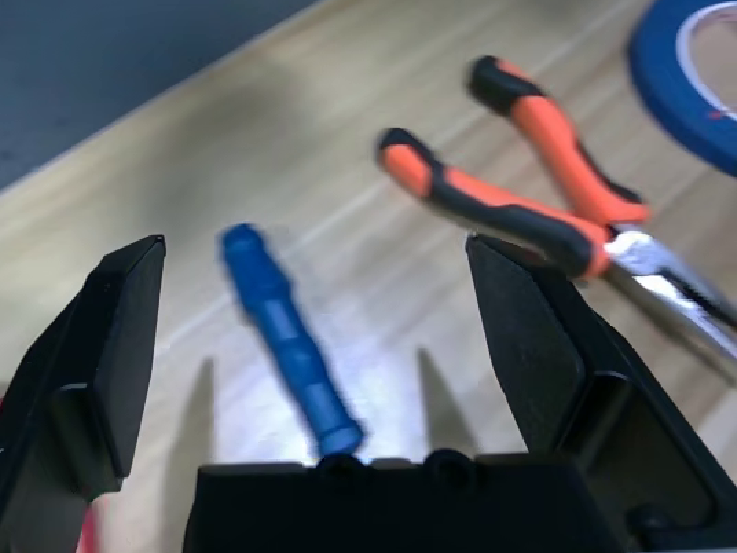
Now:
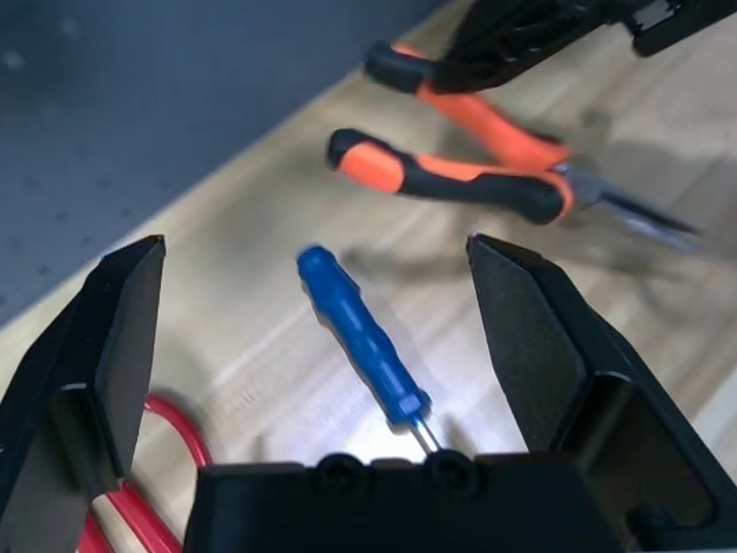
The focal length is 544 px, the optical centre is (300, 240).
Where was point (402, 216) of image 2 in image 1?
[352, 193]
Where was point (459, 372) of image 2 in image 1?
[404, 394]
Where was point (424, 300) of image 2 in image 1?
[369, 302]
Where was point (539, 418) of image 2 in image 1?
on the gripper
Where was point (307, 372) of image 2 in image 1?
[220, 383]
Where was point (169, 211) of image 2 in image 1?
[62, 160]
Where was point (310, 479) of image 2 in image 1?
on the gripper
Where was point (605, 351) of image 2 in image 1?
on the gripper
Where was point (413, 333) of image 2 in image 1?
[353, 342]
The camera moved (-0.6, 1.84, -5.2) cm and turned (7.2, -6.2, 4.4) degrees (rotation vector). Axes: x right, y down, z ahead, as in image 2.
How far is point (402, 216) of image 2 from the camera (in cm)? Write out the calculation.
In image 1: (352, 193)
Lens distortion: small
Corrected for the turn = (352, 193) rotated by (-7.2, 6.2, -4.4) degrees = (411, 255)
Parallax in y = 255 − 216 = 39 px
Pixels from centre = 255 − 240 = 15 px
Depth = (focal length × move down − pixels from centre × move ahead) ÷ parallax = (544 × 1.84 − 15 × (-5.2)) ÷ 39 = (1000.96 − (-78)) ÷ 39 = 1078.96 ÷ 39 = 27.7 cm
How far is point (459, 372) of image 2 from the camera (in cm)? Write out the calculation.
In image 1: (404, 394)
Lens distortion: small
Corrected for the turn = (404, 394) rotated by (-7.2, 6.2, -4.4) degrees = (488, 465)
Parallax in y = 465 − 372 = 93 px
Pixels from centre = 465 − 240 = 225 px
Depth = (focal length × move down − pixels from centre × move ahead) ÷ parallax = (544 × 1.84 − 225 × (-5.2)) ÷ 93 = (1000.96 − (-1170)) ÷ 93 = 2170.96 ÷ 93 = 23.3 cm
